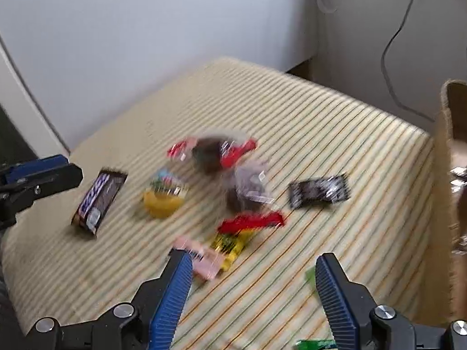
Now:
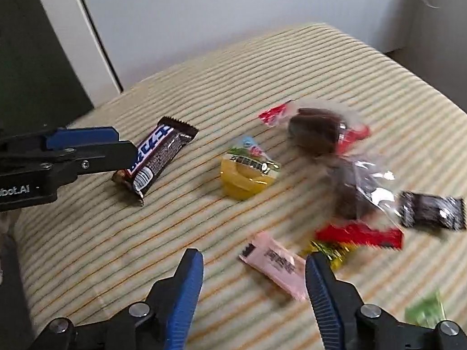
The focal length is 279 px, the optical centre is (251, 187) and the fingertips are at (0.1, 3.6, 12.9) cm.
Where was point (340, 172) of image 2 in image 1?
[228, 181]
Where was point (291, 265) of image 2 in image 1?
[200, 255]
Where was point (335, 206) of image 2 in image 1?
[226, 206]
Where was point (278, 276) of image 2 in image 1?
[194, 265]
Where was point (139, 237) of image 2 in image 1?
[97, 260]
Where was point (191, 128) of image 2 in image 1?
[123, 174]
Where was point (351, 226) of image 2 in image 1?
[240, 217]
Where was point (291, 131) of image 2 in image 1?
[195, 159]
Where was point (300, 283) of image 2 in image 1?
[208, 266]
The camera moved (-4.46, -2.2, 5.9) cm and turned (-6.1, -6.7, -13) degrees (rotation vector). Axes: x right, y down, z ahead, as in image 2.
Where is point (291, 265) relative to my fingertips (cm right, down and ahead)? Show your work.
Same point in image 1: (200, 255)
Lens distortion: small
With the camera's turn undone = (200, 255) rotated by (6.1, 6.7, 13) degrees = (223, 215)
Disparity in x = 223 - 291 = -68 px
Pixels from centre = 223 - 251 = -28 px
Depth = (focal length · move right - pixels from centre · move ahead) / disparity = (279 · (-4.46) - (-28) · 5.9) / (-68) = (-1244.34 - (-165.2)) / (-68) = -1079.14 / (-68) = 15.9 cm
Right of the camera ≈ 2.4 cm
Down from the camera ≈ 4.7 cm
From the fingertips = (right, down, depth) - fingertips = (2.4, 4.7, 15.9) - (0.1, 3.6, 12.9) = (2.3, 1.1, 3.0) cm
If I closed now, would that point be between the fingertips? no
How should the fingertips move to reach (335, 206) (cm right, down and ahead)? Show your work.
Same point in image 1: (226, 206)
Lens distortion: small
With the camera's turn undone = (226, 206) rotated by (6.1, 6.7, 13) degrees = (258, 174)
Disparity in x = 258 - 335 = -77 px
Pixels from centre = 258 - 251 = 7 px
Depth = (focal length · move right - pixels from centre · move ahead) / disparity = (279 · (-4.46) - 7 · 5.9) / (-77) = (-1244.34 - 41.3) / (-77) = -1285.64 / (-77) = 16.7 cm
Right of the camera ≈ 5.2 cm
Down from the camera ≈ 1.2 cm
From the fingertips = (right, down, depth) - fingertips = (5.2, 1.2, 16.7) - (0.1, 3.6, 12.9) = (5.1, -2.4, 3.8) cm
If I closed now, would that point be between the fingertips? no
